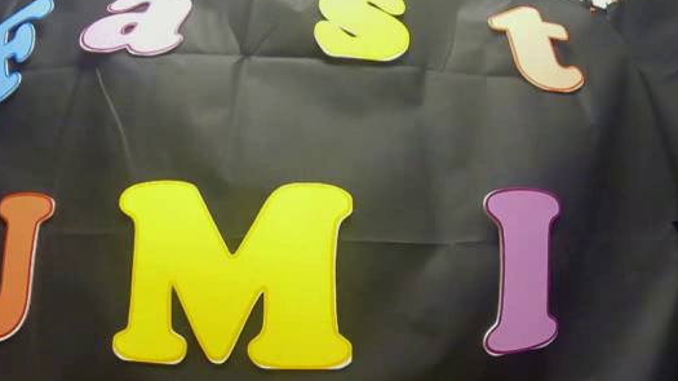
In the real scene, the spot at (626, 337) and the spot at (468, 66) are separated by 70 centimeters, point to point.
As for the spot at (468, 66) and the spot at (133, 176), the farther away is the spot at (468, 66).
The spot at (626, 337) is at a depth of 62 centimeters.
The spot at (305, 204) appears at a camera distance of 62 centimeters.
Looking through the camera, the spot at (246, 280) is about 57 centimeters away.
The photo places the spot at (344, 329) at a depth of 56 centimeters.
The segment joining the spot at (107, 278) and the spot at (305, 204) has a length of 33 centimeters.
